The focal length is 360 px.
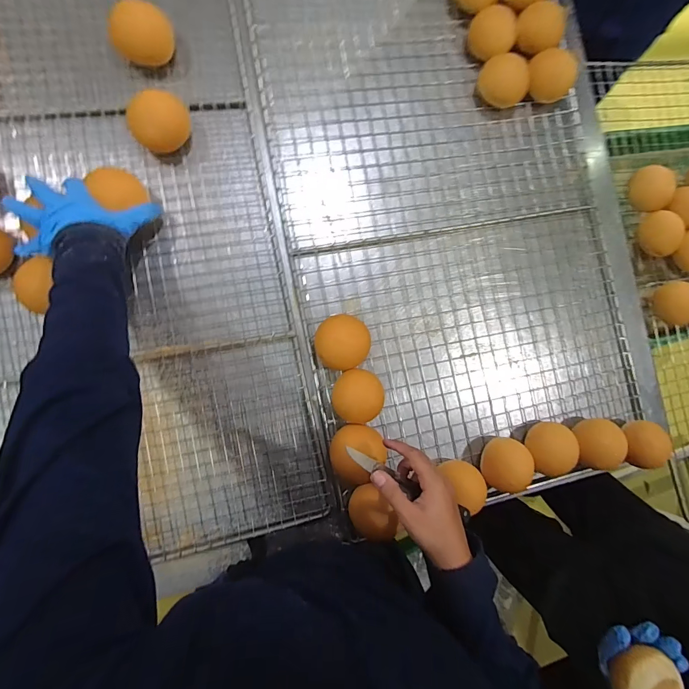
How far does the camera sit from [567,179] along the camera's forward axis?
0.62 m

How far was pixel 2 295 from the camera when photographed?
478 millimetres

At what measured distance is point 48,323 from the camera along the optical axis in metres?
0.35

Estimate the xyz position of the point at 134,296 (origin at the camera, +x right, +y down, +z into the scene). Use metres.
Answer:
(-0.295, -0.068, 0.499)

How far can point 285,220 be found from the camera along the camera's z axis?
0.54 metres

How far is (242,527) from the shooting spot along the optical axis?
0.49 metres

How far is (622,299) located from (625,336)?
0.07 m

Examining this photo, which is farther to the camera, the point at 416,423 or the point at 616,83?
the point at 616,83

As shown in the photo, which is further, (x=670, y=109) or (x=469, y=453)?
(x=670, y=109)

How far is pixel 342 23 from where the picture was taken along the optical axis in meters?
0.58

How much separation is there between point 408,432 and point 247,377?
255 mm

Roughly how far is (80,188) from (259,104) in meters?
0.28

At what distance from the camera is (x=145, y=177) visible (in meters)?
0.51

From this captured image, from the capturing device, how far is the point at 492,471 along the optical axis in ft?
1.76

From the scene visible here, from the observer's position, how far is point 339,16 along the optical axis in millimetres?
577

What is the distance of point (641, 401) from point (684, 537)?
1.066 feet

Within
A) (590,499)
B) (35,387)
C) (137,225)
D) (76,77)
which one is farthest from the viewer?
(590,499)

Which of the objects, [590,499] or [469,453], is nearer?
[469,453]

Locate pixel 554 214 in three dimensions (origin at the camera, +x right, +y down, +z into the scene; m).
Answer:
(0.359, -0.223, 0.609)

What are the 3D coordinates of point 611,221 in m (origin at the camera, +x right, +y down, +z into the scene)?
(0.466, -0.216, 0.620)

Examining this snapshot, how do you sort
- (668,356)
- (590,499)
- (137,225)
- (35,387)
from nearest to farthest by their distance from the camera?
(35,387)
(137,225)
(668,356)
(590,499)

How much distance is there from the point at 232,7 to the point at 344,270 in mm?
430

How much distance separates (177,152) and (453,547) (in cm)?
61.7
